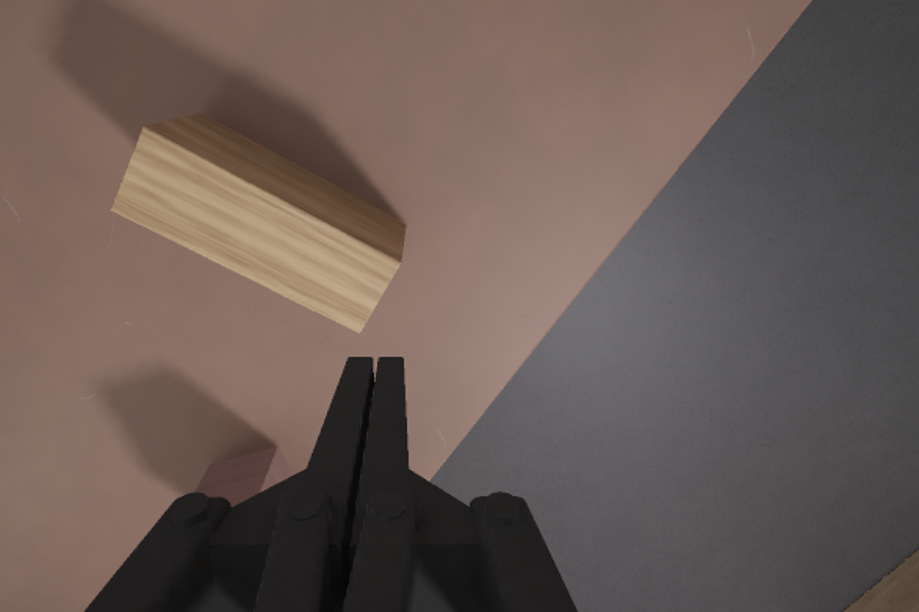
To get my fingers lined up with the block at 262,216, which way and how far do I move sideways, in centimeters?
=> left: 5.7 centimeters
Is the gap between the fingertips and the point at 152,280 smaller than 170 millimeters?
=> no
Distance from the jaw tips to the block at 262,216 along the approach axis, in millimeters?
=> roughly 116 millimeters
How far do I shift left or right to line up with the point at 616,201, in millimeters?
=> right: 110 millimeters
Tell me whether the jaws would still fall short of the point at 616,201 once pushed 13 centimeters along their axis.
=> yes
